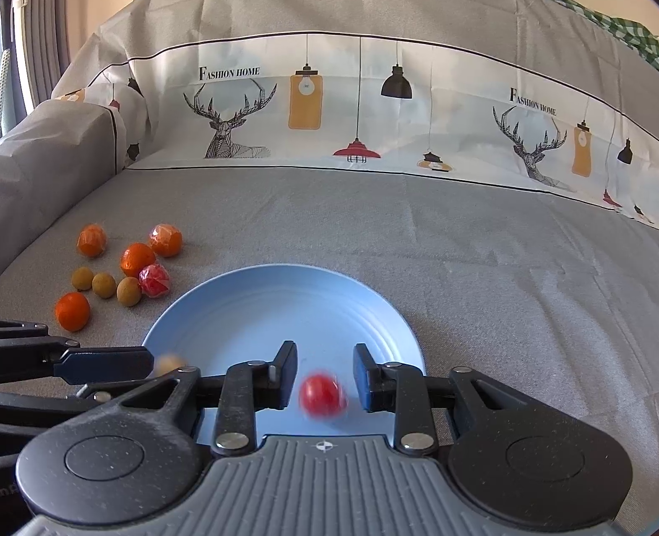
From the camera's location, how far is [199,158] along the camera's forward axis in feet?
1.690

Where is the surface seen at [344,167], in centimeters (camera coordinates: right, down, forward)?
(2.4, -16.1, 48.4)

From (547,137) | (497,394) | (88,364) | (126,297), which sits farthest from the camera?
(547,137)

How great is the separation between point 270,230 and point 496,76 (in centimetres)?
52.3

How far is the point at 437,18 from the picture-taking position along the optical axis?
1.392ft

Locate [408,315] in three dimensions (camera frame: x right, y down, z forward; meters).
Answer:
(0.068, 0.041, 0.263)

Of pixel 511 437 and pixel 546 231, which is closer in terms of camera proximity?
pixel 511 437

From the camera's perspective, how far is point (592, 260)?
1.085 ft

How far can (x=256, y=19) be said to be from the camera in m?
0.447

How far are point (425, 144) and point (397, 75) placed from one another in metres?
0.142

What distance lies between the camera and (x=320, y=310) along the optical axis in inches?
9.99

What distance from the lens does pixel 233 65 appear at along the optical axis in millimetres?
494

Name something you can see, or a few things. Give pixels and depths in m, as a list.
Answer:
- grey cover [454,255]: 0.325 m

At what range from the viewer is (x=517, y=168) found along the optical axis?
20.16 inches

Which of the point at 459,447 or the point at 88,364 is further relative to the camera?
the point at 88,364

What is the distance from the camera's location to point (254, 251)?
32.2 cm

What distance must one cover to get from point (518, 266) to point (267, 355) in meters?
0.287

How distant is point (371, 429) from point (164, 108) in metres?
0.659
